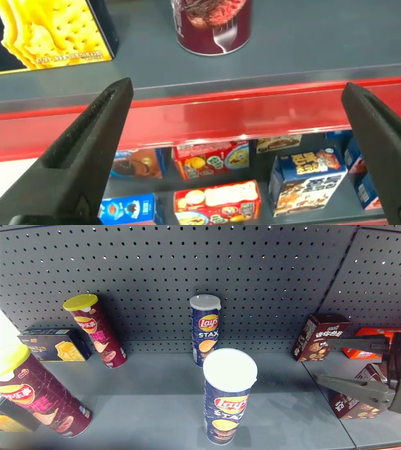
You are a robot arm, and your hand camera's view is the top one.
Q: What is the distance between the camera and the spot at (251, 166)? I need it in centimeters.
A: Around 57.9 cm
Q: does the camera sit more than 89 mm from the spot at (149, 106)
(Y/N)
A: Y
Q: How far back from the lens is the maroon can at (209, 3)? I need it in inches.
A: Around 7.2 in
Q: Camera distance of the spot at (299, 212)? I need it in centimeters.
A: Around 50.9 cm
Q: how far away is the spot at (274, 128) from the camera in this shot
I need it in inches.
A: Around 8.1 in
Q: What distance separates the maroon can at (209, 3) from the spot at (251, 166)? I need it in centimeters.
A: Around 45.3 cm
